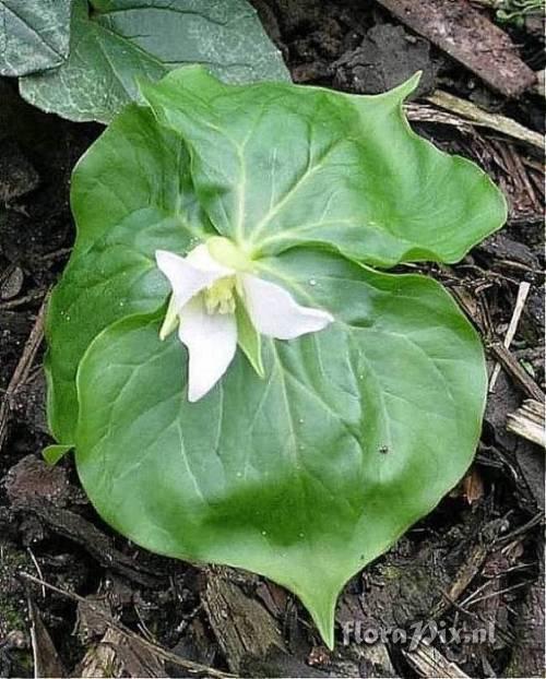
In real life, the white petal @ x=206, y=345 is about 3 centimeters long.
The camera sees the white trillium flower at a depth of 45 centimeters.
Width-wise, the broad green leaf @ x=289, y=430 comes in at 12 centimeters.
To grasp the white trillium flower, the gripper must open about 4 centimeters.
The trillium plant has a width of 12 centimeters.
